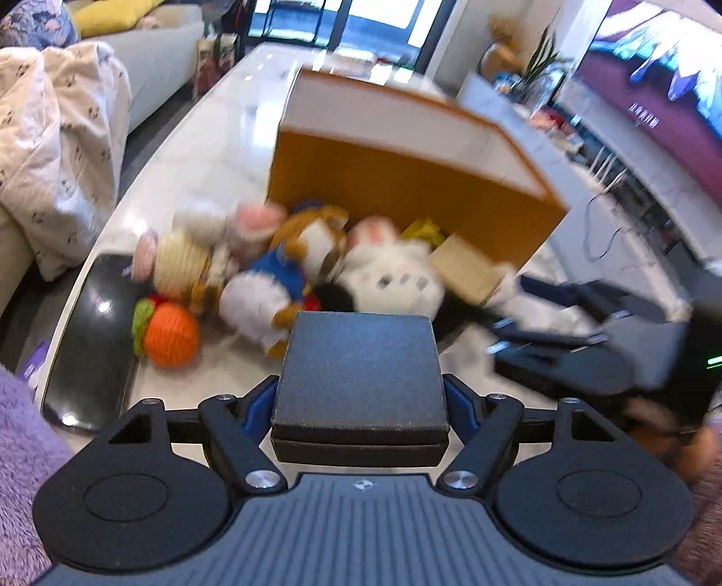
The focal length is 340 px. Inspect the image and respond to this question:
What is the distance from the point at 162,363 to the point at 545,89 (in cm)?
245.3

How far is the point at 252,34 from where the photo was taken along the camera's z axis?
199.4cm

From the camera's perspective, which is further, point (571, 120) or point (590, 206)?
point (571, 120)

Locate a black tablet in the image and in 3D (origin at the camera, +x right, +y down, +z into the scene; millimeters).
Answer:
[91, 333], at (-211, 26, 198)

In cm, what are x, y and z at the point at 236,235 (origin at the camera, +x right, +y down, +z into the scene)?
(-8.4, -4.3, 21.0)

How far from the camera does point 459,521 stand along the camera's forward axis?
0.05 metres

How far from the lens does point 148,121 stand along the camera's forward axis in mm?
1062

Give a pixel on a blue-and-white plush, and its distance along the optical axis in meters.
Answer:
(266, 289), 0.197 meters

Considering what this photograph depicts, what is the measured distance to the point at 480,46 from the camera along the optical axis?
2130mm

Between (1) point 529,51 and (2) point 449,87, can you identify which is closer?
(1) point 529,51

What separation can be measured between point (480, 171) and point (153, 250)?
47.3 centimetres

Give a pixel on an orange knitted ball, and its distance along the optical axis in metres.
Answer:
(171, 333), 0.190 metres

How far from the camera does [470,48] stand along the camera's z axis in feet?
7.12

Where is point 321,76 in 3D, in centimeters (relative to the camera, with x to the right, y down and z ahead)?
(-5.2, -28.3, 35.5)

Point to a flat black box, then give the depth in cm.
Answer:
(361,374), 11.3 cm

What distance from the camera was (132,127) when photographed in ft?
2.58

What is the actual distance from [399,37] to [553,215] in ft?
10.00

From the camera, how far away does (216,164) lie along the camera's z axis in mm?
361

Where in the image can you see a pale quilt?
[59, 149]

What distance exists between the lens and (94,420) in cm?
16.4

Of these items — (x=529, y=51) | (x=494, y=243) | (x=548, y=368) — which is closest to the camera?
(x=548, y=368)

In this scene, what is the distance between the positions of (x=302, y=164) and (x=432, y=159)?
0.337 feet
